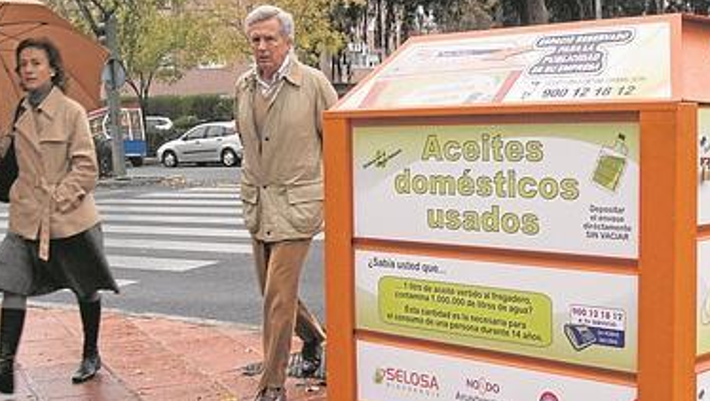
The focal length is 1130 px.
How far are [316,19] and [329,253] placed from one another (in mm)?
32909

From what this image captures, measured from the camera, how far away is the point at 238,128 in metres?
5.42

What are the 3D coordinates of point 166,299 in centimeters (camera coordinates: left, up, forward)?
(158, -83, 956)

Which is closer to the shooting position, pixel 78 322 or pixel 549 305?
pixel 549 305

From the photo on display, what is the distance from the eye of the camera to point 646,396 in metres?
3.61

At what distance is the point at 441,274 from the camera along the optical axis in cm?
424

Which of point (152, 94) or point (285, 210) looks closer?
point (285, 210)

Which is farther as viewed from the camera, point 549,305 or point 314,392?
point 314,392

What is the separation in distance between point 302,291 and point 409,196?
5.22m

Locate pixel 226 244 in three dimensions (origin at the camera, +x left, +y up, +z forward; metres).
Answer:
(1.49, -0.51, 13.29)

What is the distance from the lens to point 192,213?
1764cm

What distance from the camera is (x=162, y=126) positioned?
42.3 metres

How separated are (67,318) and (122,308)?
0.86m

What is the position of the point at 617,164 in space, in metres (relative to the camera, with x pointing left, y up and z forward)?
(-0.85, 0.12, 3.62)

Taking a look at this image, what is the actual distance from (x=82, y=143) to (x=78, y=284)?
28.7 inches

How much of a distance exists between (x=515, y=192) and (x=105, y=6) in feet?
83.0

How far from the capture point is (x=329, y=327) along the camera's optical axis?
4.71m

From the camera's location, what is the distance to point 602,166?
12.0 ft

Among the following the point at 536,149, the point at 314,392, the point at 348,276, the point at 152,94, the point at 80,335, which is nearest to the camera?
the point at 536,149

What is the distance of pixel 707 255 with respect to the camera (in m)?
3.64

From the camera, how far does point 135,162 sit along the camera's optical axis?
36741 mm

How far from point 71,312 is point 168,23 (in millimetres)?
37962

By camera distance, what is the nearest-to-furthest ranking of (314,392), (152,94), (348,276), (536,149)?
(536,149) → (348,276) → (314,392) → (152,94)
